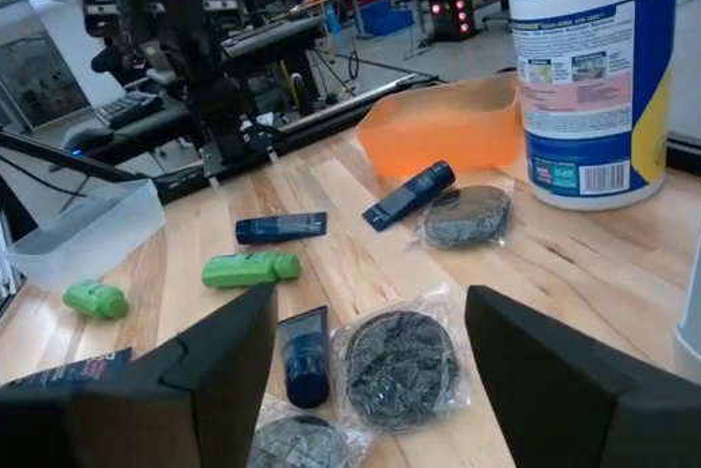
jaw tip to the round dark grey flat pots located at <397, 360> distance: 200 mm
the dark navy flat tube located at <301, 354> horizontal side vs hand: left
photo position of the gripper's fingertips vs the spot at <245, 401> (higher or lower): higher
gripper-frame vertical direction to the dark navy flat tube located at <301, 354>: down
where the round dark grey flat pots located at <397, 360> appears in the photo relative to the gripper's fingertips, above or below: below
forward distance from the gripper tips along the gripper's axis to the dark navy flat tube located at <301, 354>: 157 mm
